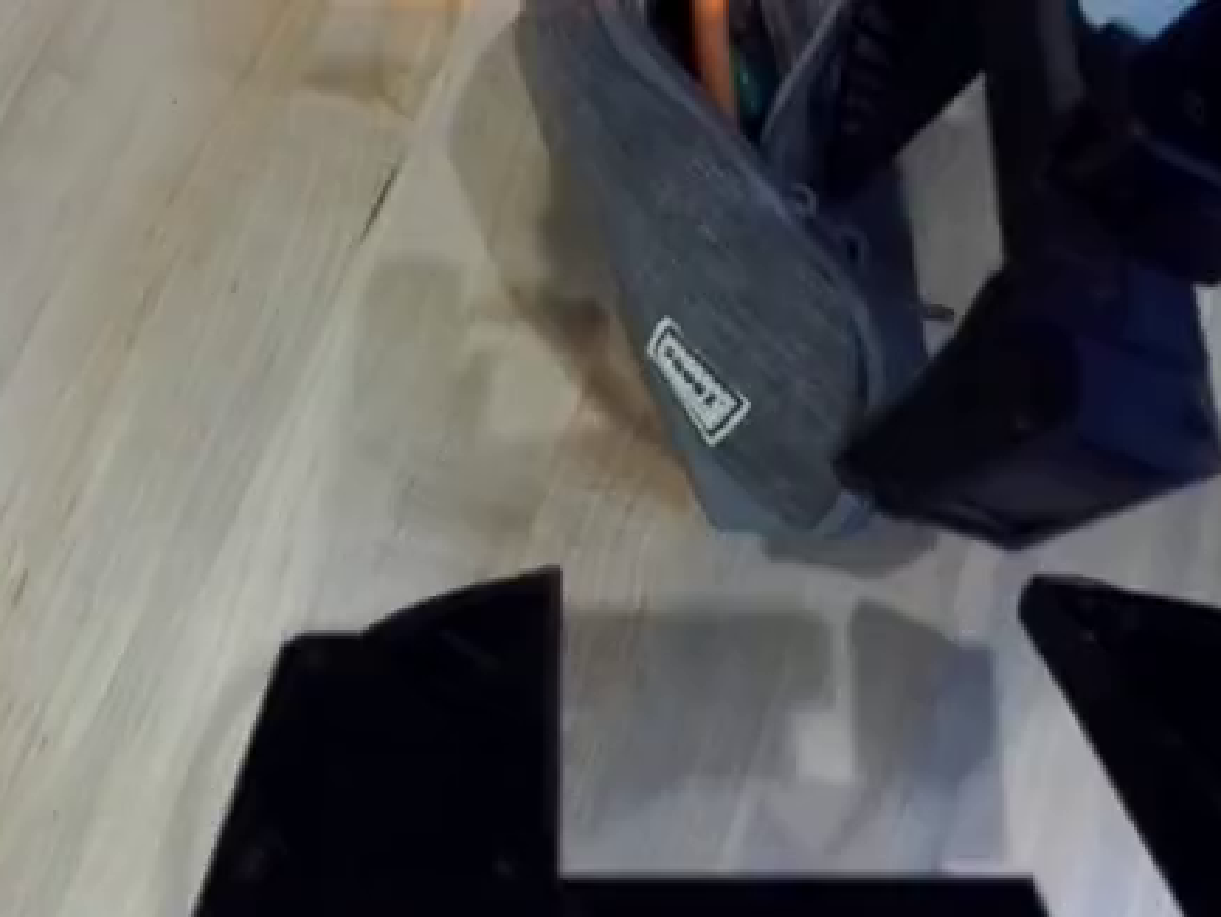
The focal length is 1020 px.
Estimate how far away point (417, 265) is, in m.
0.35
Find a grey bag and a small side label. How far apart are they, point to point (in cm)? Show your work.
Grey bag: pixel (761, 279), depth ≈ 27.4 cm
Small side label: pixel (718, 406), depth ≈ 30.1 cm
Gap across the image ≈ 3.2 cm
Depth gap = 30.1 - 27.4 = 2.7 cm
Distance = √(gap across the image² + depth gap²) = √(3.2² + 2.7²) = 4.2 cm
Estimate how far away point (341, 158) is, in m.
0.36
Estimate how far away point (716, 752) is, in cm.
32.1
